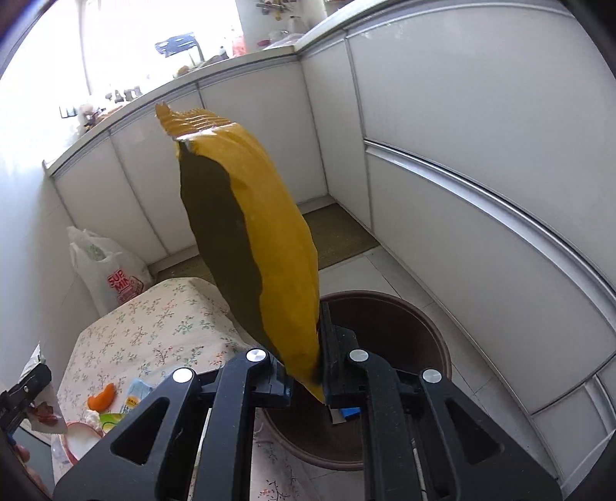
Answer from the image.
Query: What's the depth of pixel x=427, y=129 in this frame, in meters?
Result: roughly 0.353 m
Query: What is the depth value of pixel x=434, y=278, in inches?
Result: roughly 20.3 in
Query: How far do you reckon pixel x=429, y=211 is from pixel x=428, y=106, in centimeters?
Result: roughly 21.9 cm
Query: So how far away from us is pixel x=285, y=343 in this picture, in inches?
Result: roughly 2.6 in
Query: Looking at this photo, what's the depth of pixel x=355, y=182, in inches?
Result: roughly 30.3 in
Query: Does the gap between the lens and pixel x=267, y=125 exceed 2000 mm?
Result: no
